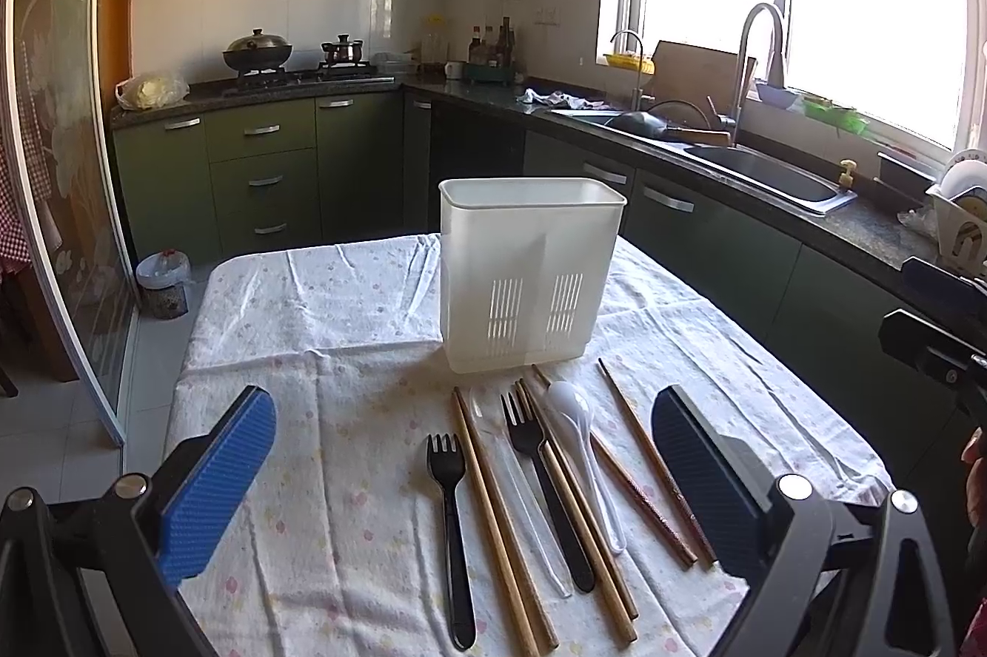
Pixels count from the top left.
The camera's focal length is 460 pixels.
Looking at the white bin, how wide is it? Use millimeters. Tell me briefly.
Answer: Something like 139 millimetres.
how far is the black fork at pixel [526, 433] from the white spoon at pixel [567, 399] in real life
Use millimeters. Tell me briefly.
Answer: 46 millimetres or so.
